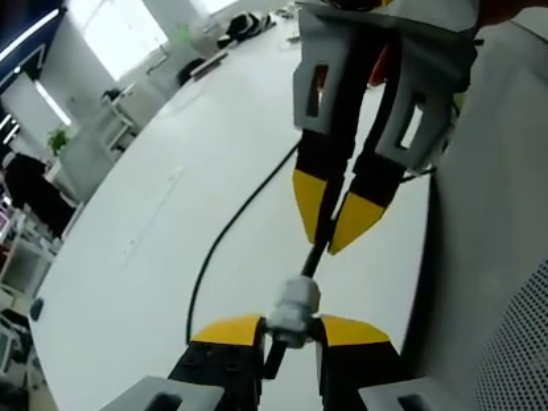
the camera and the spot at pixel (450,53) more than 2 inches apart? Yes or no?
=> Yes
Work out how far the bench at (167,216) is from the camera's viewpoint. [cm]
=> About 59.4 centimeters.
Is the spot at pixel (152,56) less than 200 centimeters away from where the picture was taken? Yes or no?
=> No
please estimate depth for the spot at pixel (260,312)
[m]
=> About 0.342 meters.
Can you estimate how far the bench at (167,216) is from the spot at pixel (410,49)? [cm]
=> About 59.1 centimeters.
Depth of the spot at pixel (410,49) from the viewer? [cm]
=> The spot at pixel (410,49) sits about 8.8 centimeters away.
